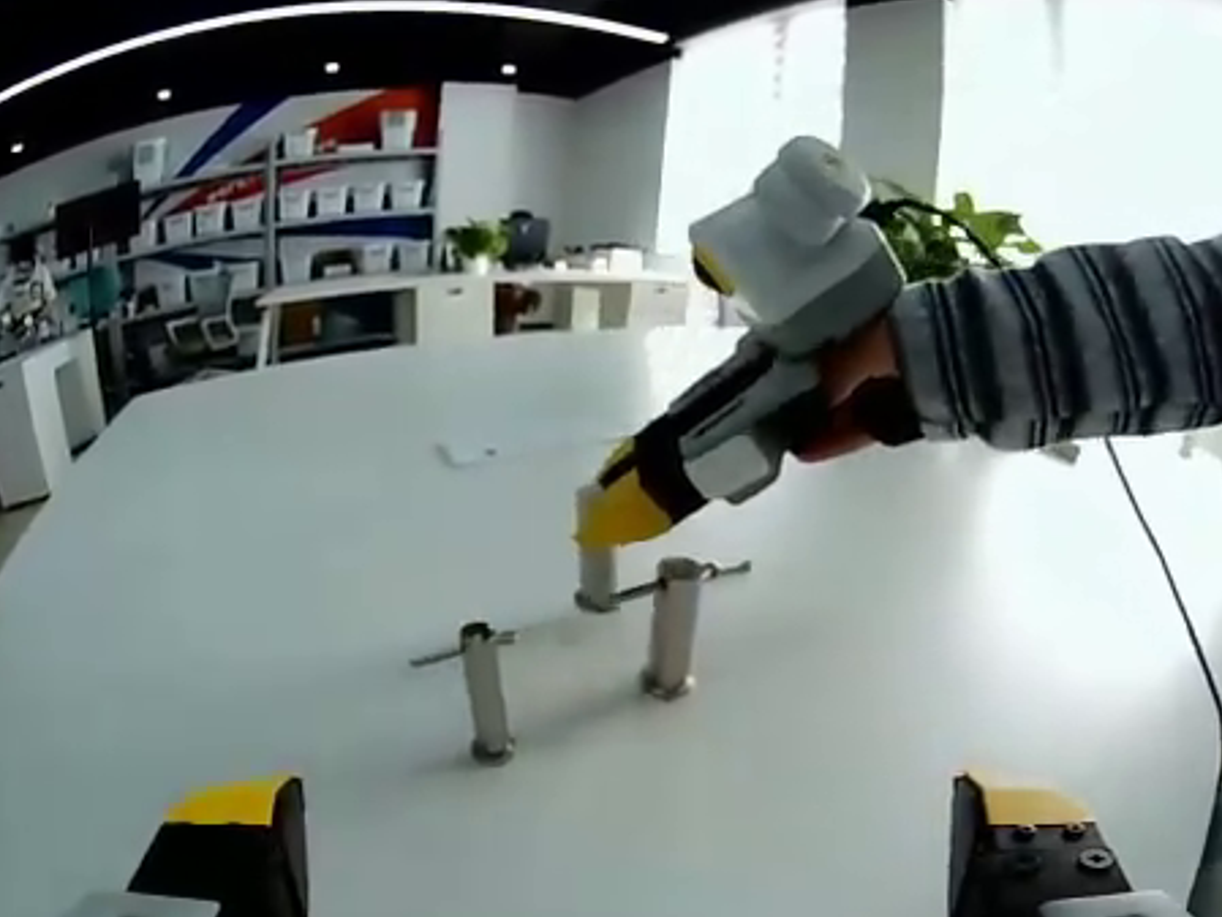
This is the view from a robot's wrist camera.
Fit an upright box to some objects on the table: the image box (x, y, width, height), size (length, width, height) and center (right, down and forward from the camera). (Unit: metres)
- metal cylinder: [460, 620, 54, 145], [0.017, 0.009, 0.063], [-0.047, 0.089, 0.197] m

